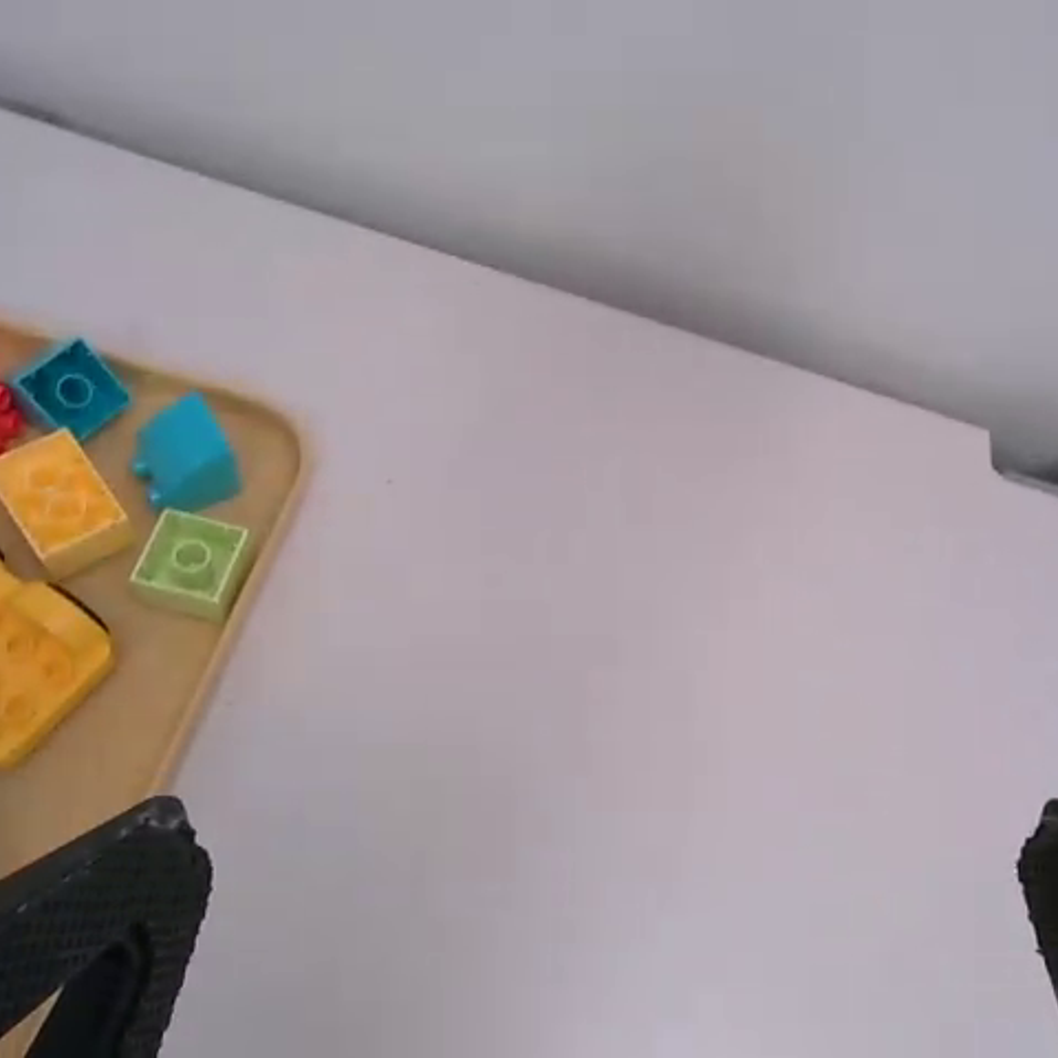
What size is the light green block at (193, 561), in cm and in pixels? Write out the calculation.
Physical size: about 3.7 cm
Edge pixels: (147, 544), (244, 581)
Size in pixels = sqrt((244 - 147)^2 + (581 - 544)^2) = 104 px
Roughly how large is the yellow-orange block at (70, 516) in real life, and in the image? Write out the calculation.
Physical size: about 5.2 cm
Edge pixels: (21, 446), (100, 560)
Size in pixels = sqrt((100 - 21)^2 + (560 - 446)^2) = 139 px
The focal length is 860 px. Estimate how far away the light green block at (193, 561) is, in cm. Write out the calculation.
Depth = focal length * physical size / size in pixels = 860 * 3.7 / 104 = 30.6 cm
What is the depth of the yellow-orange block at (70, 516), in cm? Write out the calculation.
Depth = focal length * physical size / size in pixels = 860 * 5.2 / 139 = 32.2 cm
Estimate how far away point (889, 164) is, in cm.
38.7
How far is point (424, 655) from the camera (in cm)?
34.3
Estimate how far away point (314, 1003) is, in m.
0.278
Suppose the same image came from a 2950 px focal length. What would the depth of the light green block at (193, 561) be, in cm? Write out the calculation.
Depth = focal length * physical size / size in pixels = 2950 * 3.7 / 104 = 105.0 cm
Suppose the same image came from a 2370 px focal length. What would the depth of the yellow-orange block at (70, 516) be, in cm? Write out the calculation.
Depth = focal length * physical size / size in pixels = 2370 * 5.2 / 139 = 88.7 cm
